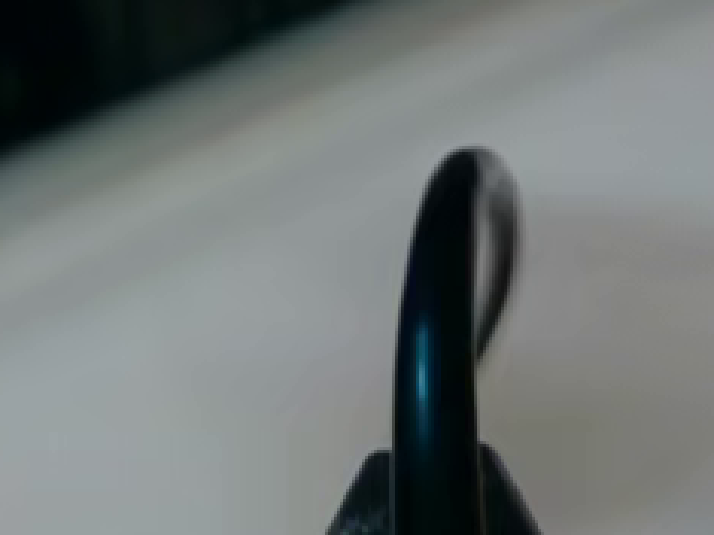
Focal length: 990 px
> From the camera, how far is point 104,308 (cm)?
Approximately 33 centimeters.
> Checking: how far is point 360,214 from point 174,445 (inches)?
Approximately 4 inches.
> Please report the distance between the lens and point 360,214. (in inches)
Approximately 14 inches.
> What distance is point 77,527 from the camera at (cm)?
Approximately 37 centimeters.
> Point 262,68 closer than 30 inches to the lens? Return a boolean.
True
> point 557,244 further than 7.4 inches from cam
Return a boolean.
True
